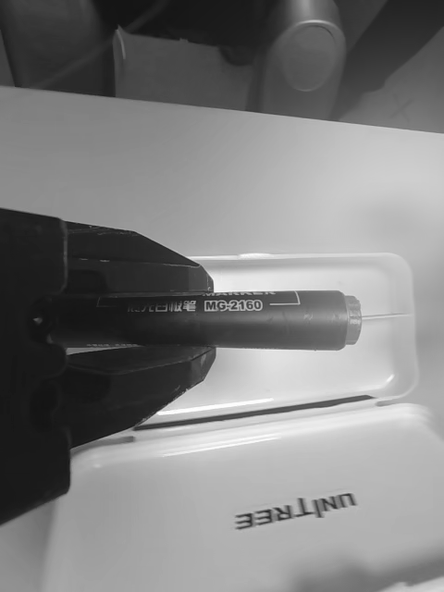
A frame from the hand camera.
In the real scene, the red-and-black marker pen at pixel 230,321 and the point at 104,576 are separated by 10cm, point to point.
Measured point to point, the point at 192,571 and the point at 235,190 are 18cm apart.
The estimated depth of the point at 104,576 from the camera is 12cm.
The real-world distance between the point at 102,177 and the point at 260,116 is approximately 10cm.
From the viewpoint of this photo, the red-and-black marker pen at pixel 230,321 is 11cm away.
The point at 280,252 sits 21cm from the camera.
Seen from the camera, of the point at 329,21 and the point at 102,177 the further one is the point at 329,21.
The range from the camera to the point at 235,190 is 21cm.
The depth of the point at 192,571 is 12cm.
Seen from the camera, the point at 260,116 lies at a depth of 21cm.
